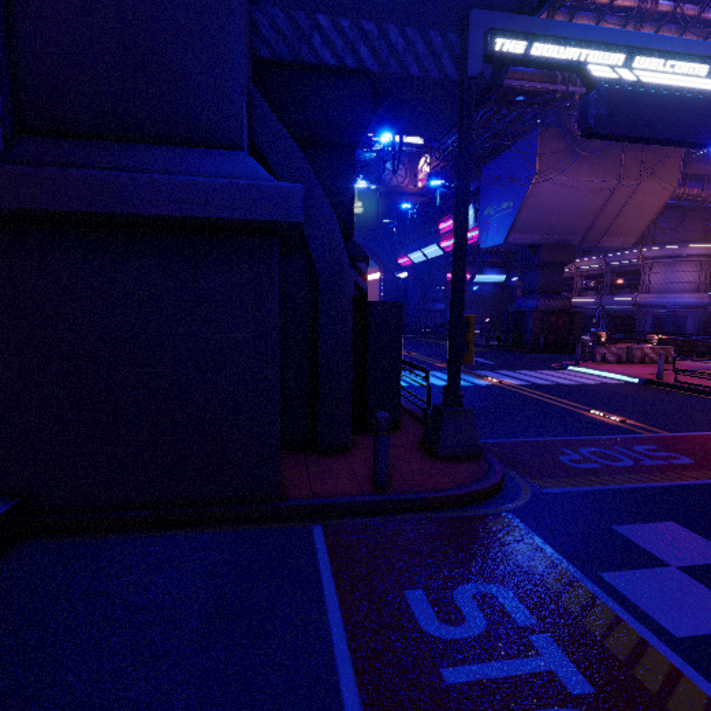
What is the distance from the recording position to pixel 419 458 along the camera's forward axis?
24.5 feet

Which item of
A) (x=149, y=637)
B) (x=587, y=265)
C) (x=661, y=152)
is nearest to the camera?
(x=149, y=637)

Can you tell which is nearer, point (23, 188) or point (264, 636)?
point (264, 636)

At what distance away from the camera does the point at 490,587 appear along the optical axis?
14.0 feet

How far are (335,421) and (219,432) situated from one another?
2.58 metres

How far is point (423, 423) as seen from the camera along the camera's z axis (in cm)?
972

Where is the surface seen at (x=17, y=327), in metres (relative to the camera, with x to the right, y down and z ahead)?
(-3.85, -0.31, 4.93)

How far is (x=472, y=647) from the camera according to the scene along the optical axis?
3476 millimetres

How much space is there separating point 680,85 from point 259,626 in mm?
10539

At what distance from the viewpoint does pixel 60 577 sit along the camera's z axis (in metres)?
4.24

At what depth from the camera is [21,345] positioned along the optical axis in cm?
495

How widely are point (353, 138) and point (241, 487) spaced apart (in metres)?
7.36

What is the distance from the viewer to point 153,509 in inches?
211

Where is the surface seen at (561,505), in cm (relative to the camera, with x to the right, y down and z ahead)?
(292, 214, 619)

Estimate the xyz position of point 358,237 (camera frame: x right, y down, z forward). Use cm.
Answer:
(41, -1526, 5758)

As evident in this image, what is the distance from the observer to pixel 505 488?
674 cm

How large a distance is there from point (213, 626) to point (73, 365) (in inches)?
132

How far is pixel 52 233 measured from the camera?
16.1ft

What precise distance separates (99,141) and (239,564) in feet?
16.8

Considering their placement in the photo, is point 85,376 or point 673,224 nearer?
point 85,376

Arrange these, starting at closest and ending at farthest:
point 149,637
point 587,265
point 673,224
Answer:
point 149,637
point 673,224
point 587,265

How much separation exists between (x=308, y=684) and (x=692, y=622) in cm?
341

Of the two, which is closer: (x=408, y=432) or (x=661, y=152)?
(x=408, y=432)
